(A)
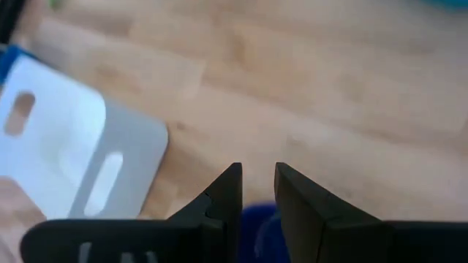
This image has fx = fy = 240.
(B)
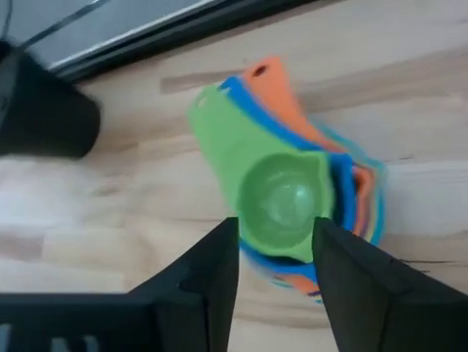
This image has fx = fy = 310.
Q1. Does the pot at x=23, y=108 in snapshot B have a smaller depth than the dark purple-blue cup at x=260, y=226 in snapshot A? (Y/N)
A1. N

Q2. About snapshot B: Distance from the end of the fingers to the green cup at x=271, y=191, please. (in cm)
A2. 6.6 centimeters

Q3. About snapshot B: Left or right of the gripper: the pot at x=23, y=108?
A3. Left

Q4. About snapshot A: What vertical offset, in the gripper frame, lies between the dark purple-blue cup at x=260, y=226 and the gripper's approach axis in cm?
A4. Down: 8.5 centimeters

